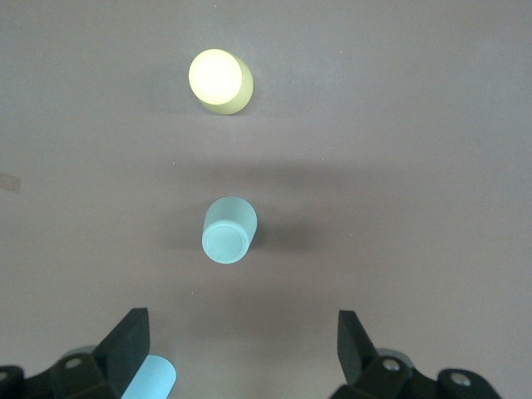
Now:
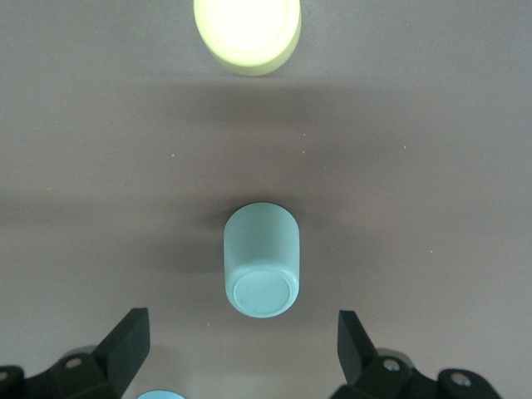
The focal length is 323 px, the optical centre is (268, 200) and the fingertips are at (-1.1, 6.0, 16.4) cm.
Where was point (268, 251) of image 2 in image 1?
[230, 216]
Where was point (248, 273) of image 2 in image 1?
[215, 229]
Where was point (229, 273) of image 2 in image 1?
[204, 231]
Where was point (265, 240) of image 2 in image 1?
[229, 212]
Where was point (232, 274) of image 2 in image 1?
[206, 231]
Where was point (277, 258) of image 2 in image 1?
[235, 220]
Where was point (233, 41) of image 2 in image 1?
[208, 92]
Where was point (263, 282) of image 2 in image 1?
[225, 235]
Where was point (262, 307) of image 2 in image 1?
[224, 254]
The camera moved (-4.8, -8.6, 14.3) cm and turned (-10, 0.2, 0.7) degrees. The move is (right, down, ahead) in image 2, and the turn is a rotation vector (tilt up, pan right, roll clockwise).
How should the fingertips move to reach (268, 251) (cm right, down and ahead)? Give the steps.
In image 1: (230, 216)
Lens distortion: small
Corrected for the turn = (230, 216) rotated by (10, -0.2, -0.7) degrees = (228, 160)
Shift in y = 160 - 251 = -91 px
Pixels from centre = 160 - 200 = -40 px
Depth = (focal length · move down - pixels from centre · move ahead) / shift = (323 · (-8.6) - (-40) · 14.3) / (-91) = (-2777.8 - (-572)) / (-91) = -2205.8 / (-91) = 24.2 cm
Right of the camera = (x - centre x) · depth / focal length = (268 - 268) · 24.2 / 323 = 0.0 cm
Down from the camera = (y - centre y) · depth / focal length = (251 - 200) · 24.2 / 323 = 3.8 cm
From the fingertips = (right, down, depth) - fingertips = (0.0, 3.8, 24.2) - (-1.1, 6.0, 16.4) = (1.1, -2.2, 7.8) cm
Would the fingertips close on that exact spot? no
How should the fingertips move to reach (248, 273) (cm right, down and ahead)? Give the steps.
In image 1: (215, 229)
Lens distortion: small
Corrected for the turn = (215, 229) rotated by (10, -0.2, -0.7) degrees = (214, 173)
Shift in y = 173 - 273 = -100 px
Pixels from centre = 173 - 200 = -27 px
Depth = (focal length · move down - pixels from centre · move ahead) / shift = (323 · (-8.6) - (-27) · 14.3) / (-100) = (-2777.8 - (-386.1)) / (-100) = -2391.7 / (-100) = 23.9 cm
Right of the camera = (x - centre x) · depth / focal length = (248 - 268) · 23.9 / 323 = -1.5 cm
Down from the camera = (y - centre y) · depth / focal length = (273 - 200) · 23.9 / 323 = 5.4 cm
From the fingertips = (right, down, depth) - fingertips = (-1.5, 5.4, 23.9) - (-1.1, 6.0, 16.4) = (-0.4, -0.6, 7.5) cm
Would the fingertips close on that exact spot? no
